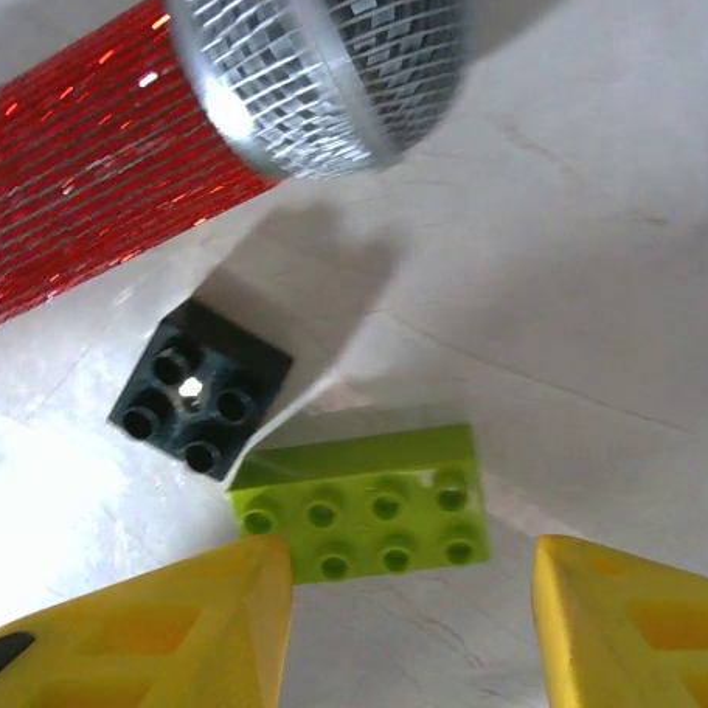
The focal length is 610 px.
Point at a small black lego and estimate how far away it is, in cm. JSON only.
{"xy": [202, 388], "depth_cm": 14.3}
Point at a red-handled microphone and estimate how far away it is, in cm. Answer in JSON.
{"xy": [256, 75], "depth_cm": 9.4}
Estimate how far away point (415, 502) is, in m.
0.153
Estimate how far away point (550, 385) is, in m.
0.163
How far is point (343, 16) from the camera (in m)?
0.088
